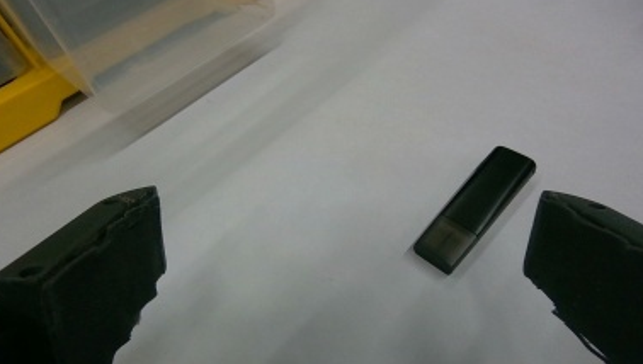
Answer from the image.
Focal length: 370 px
Question: If you measured from the camera, would the stick at pixel column 475, row 211 or the spot at pixel column 143, row 261 be closer?
Answer: the spot at pixel column 143, row 261

Question: What's the depth of the spot at pixel column 375, row 257 in this frame? Give it in mm. A rough figure will do.
Answer: 143 mm

Question: Measure the stick at pixel column 475, row 211 to the spot at pixel column 375, row 257, straight line. Give it in mm. A rough figure will do.
Answer: 42 mm

Question: Which one is closer up, the spot at pixel column 334, row 262 or the spot at pixel column 284, row 125?
Answer: the spot at pixel column 334, row 262

Question: How much more distant than the spot at pixel column 495, row 240 is the spot at pixel column 274, row 109? Give it in mm. A rough figure will do.
Answer: 62 mm

